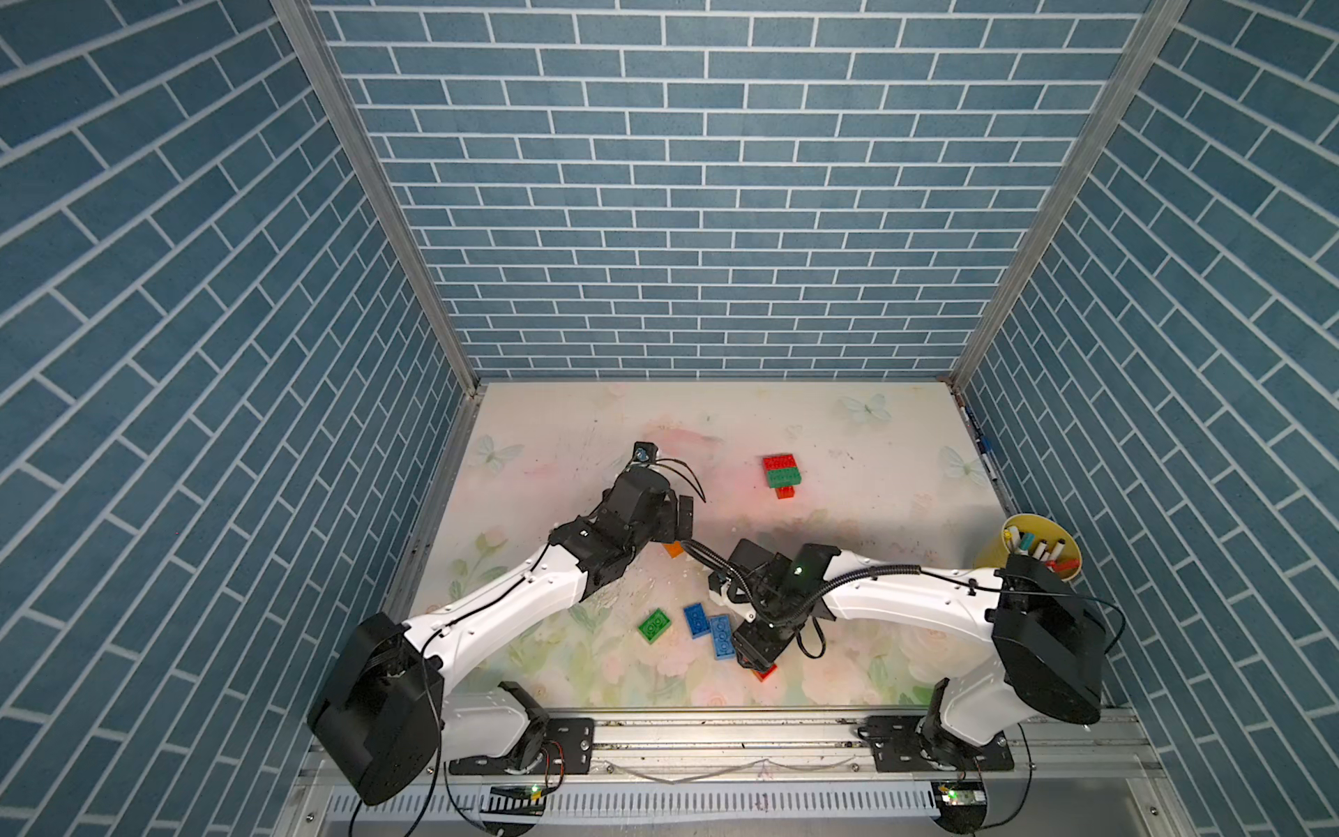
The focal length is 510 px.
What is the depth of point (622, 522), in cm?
62.7
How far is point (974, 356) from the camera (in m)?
1.204
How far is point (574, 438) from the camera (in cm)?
112.8
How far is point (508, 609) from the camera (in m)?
0.494
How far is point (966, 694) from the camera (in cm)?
59.3
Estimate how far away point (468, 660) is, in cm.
45.6
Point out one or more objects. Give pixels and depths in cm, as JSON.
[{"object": "red lego brick", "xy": [781, 462], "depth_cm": 103.9}, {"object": "dark blue lego brick", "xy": [698, 621], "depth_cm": 85.6}, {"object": "green square lego brick", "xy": [653, 627], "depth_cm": 85.2}]
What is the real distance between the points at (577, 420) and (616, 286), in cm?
31.1
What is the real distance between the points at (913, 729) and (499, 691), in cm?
59.4
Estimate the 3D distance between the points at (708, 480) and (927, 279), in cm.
61.3
